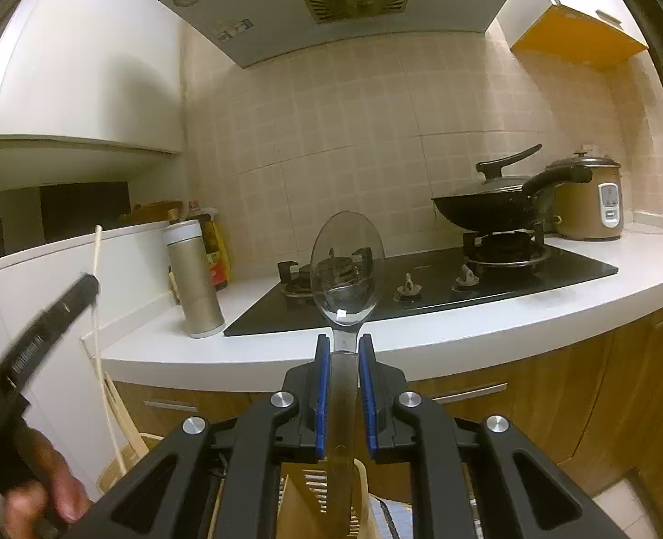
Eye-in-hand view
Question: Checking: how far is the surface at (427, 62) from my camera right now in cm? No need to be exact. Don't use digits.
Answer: Seventy-two centimetres

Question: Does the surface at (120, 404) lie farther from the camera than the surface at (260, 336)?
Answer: No

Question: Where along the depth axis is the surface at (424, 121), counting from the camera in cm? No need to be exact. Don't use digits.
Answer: Seventy-eight centimetres

